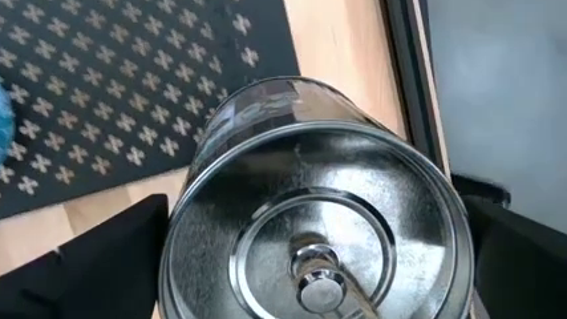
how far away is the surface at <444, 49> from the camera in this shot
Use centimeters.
131.0 cm

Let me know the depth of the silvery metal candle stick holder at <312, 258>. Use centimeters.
9.4 cm

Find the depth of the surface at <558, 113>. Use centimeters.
145.7 cm

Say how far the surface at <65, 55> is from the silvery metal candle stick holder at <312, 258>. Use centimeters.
15.5 cm

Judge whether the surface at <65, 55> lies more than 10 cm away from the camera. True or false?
true

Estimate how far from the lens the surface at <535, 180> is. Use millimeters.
1479 mm

